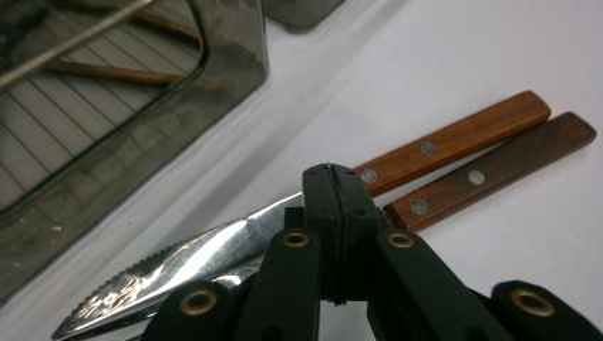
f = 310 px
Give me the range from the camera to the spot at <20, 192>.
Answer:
12.2 centimeters
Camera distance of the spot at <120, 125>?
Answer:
10.1 centimeters
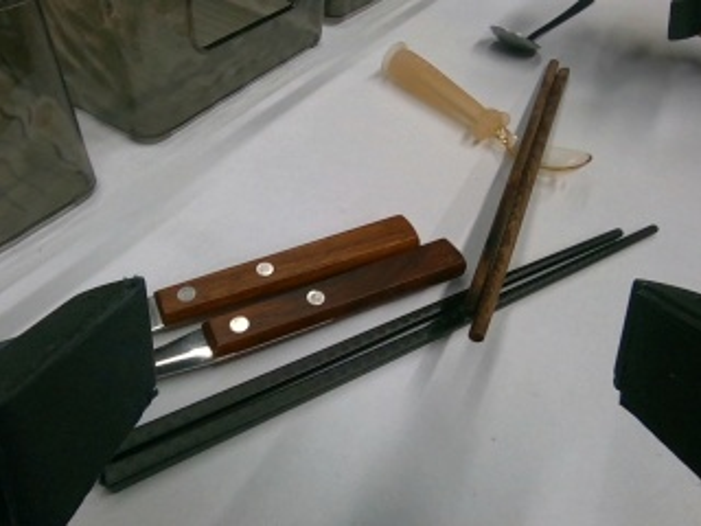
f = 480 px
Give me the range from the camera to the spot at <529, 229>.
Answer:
21.2 centimeters
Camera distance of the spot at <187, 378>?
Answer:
14.4 centimeters
